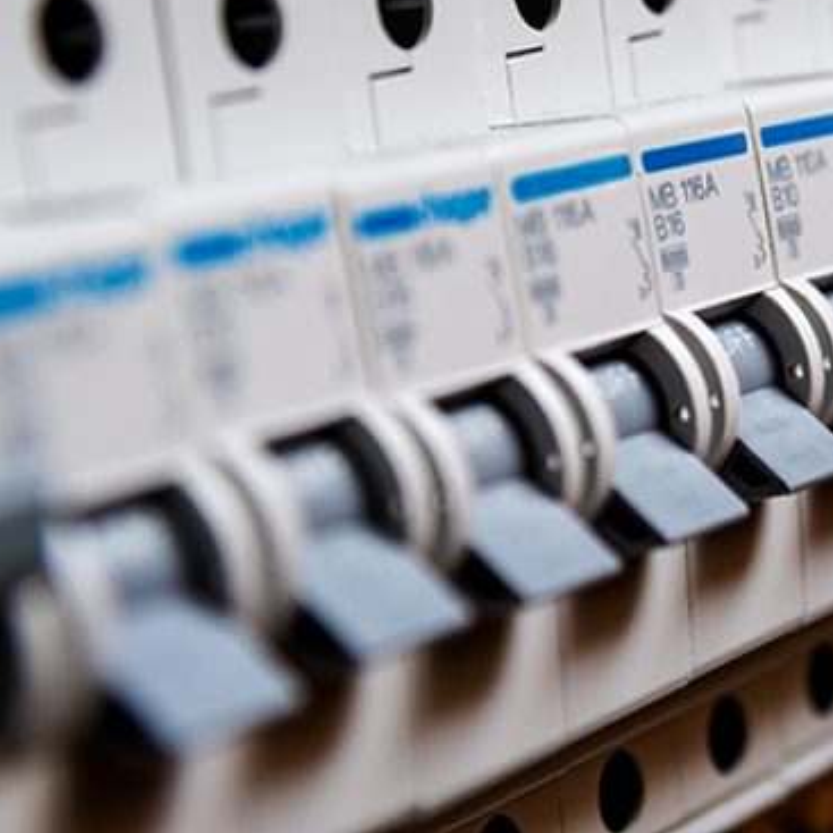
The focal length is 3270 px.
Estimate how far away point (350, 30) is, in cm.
31.0
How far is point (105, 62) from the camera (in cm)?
28.4
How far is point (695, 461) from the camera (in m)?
0.317
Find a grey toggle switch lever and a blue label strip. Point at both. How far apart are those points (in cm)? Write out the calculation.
Grey toggle switch lever: at (178, 643), depth ≈ 25.8 cm
Blue label strip: at (55, 289), depth ≈ 25.6 cm
Offset across the image ≈ 2.9 cm
Depth offset = 25.8 − 25.6 = 0.2 cm
Straight-line distance = √(offset across the image² + depth offset²) = √(2.9² + 0.2²) = 2.9 cm
